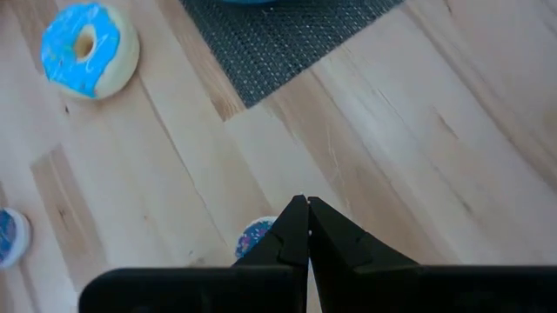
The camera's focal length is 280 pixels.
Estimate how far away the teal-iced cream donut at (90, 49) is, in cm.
22.8
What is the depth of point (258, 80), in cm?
21.9
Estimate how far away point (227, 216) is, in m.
0.21
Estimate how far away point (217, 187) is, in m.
0.21
